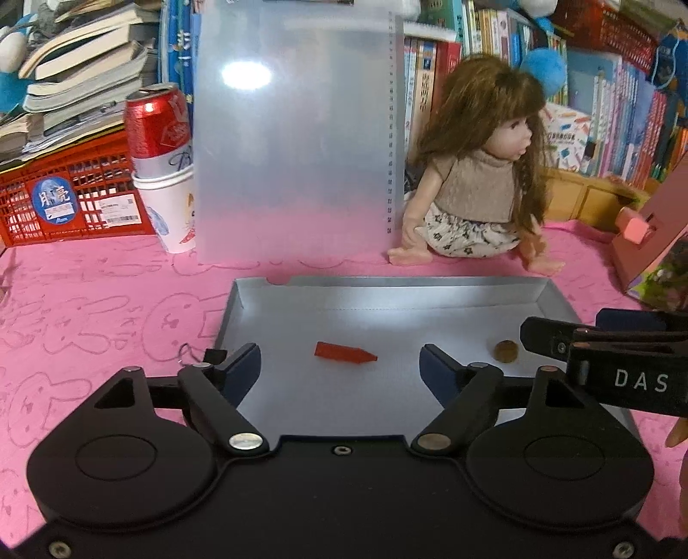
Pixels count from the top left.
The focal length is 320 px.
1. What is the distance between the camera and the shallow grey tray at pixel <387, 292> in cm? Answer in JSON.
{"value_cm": 27.0}
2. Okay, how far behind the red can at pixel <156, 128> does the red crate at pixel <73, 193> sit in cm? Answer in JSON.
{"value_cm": 7.8}
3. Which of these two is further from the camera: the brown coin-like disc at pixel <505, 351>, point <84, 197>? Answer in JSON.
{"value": "point <84, 197>"}
